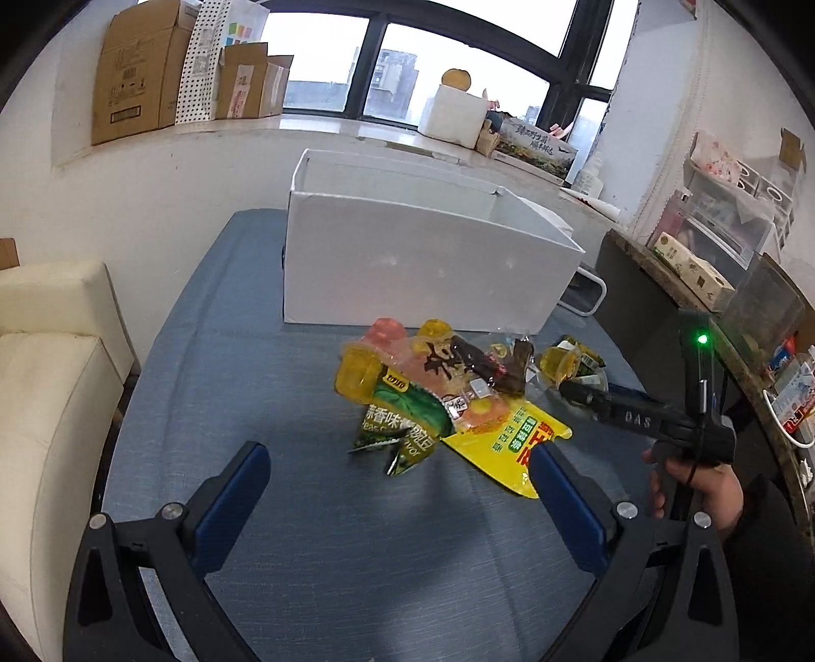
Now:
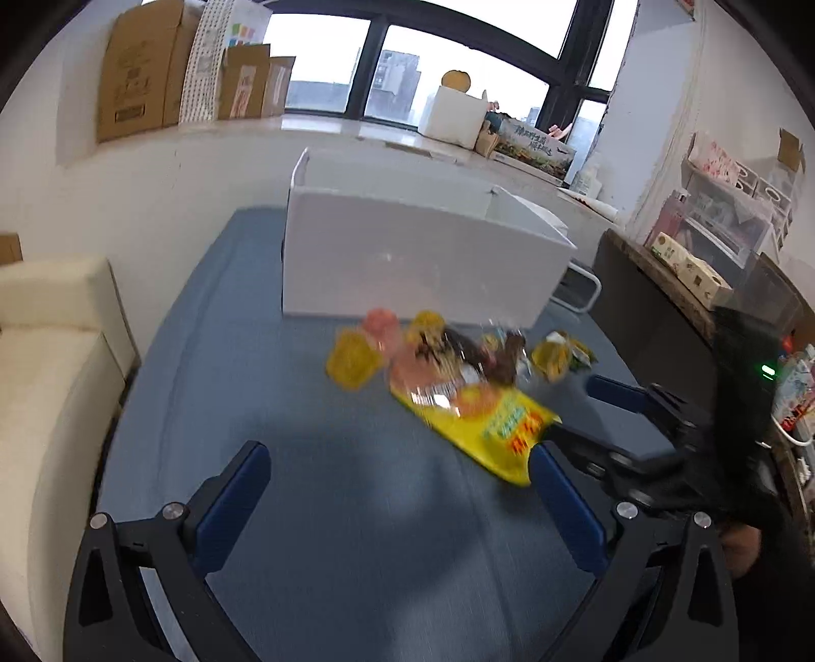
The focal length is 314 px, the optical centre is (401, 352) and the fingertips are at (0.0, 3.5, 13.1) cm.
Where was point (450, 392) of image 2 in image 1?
[459, 403]
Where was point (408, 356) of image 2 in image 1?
[416, 367]
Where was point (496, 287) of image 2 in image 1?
[504, 293]
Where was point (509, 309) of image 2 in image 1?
[516, 315]
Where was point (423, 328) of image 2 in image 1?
[431, 338]
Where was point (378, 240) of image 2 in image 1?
[381, 244]
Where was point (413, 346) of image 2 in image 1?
[421, 356]
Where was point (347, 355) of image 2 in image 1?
[353, 366]
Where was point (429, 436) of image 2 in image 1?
[438, 448]
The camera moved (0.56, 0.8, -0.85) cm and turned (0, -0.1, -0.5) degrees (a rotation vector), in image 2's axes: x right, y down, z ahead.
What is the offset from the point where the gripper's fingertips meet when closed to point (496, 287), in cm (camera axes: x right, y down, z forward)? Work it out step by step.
Match in image 1: (504, 293)
Lens distortion: small
With the camera's turn undone = (504, 293) rotated by (0, 0.1, 0.5) degrees = (505, 294)
Parallax in x = 505 - 496 = 9 px, too small to triangulate
Depth by eye ≈ 30.0 cm
Right of the camera ≈ 9.6 cm
Down from the camera ≈ -6.5 cm
From the fingertips = (right, down, depth) - fingertips = (9.6, -6.5, 30.0) - (0.0, 3.5, 13.1) = (9.6, -10.0, 16.9) cm
Would the fingertips close on that exact spot? no
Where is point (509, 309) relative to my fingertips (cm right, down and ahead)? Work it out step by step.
Match in image 1: (516, 315)
Lens distortion: small
With the camera's turn undone = (516, 315) rotated by (0, 0.1, 0.5) degrees = (517, 316)
Parallax in x = 517 - 509 = 8 px, too small to triangulate
Depth by eye ≈ 32.7 cm
Right of the camera ≈ 11.8 cm
Down from the camera ≈ -4.7 cm
From the fingertips = (right, down, depth) - fingertips = (11.8, -4.7, 32.7) - (0.0, 3.5, 13.1) = (11.8, -8.2, 19.6) cm
Would the fingertips close on that exact spot? no
